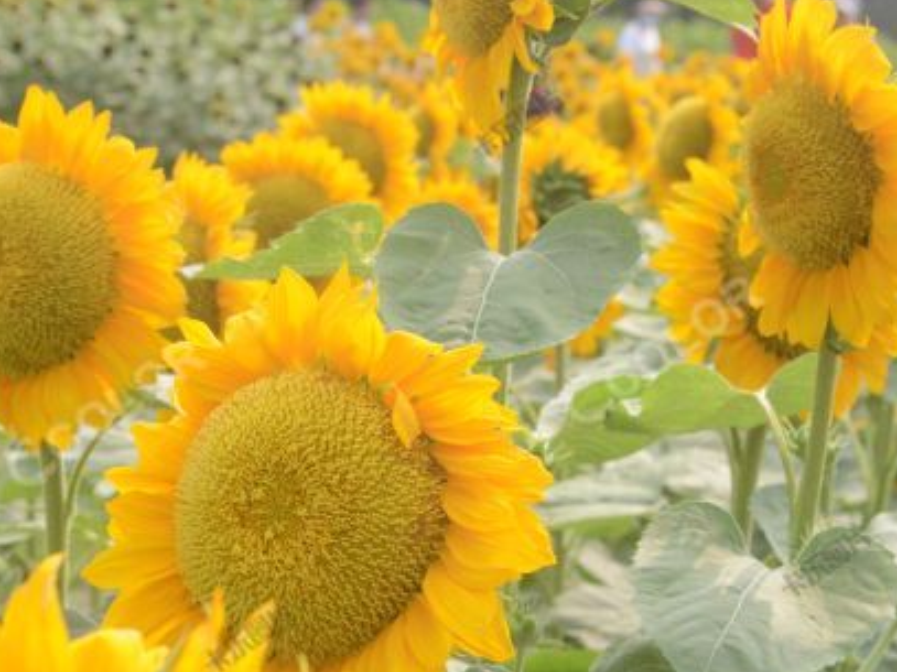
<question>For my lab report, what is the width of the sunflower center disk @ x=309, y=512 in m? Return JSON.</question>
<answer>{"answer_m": 0.15}</answer>
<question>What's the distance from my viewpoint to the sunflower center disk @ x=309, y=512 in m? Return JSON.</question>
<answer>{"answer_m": 1.32}</answer>
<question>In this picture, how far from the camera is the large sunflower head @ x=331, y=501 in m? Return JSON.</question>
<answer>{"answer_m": 1.33}</answer>
